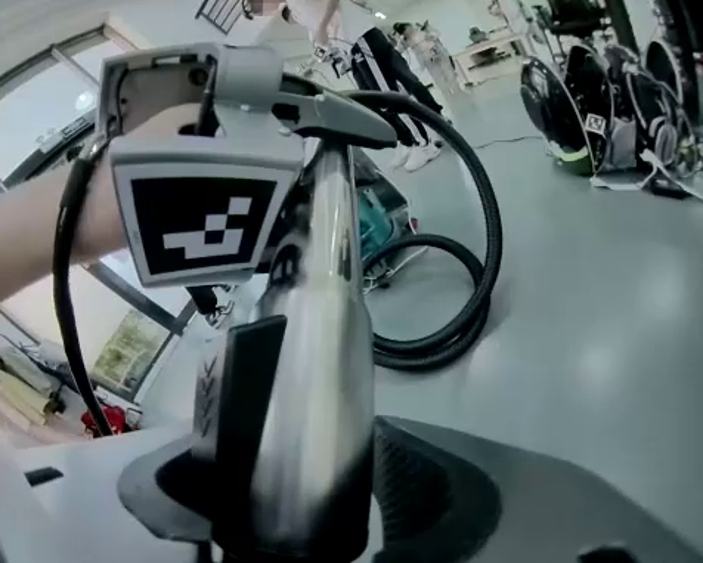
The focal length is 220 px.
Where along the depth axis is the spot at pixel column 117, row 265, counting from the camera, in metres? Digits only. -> 1.550
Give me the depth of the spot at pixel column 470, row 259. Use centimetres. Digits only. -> 58.2
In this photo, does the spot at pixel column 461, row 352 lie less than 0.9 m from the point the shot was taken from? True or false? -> True
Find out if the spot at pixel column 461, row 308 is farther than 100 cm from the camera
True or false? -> False
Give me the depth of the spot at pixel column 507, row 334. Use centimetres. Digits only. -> 48.0
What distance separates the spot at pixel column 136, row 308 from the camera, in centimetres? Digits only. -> 166.0
